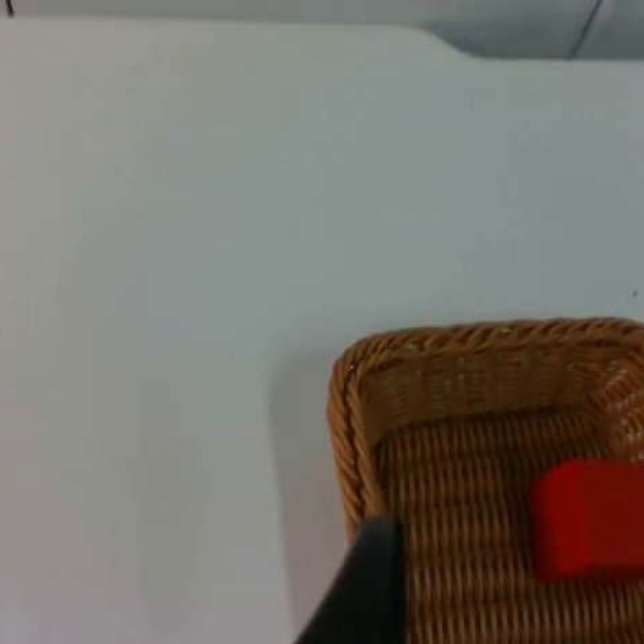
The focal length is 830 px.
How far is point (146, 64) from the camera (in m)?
0.570
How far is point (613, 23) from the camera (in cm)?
63.6
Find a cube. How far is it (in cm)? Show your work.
Pixel: (605, 519)
Endpoints: (605, 460), (605, 580)
Apparent size = 580 - 460 = 120 px
Real size ≈ 6.0 cm
Depth = focal length × real size / apparent size = 830 × 6.0 / 120 = 41.5 cm
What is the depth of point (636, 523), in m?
0.401
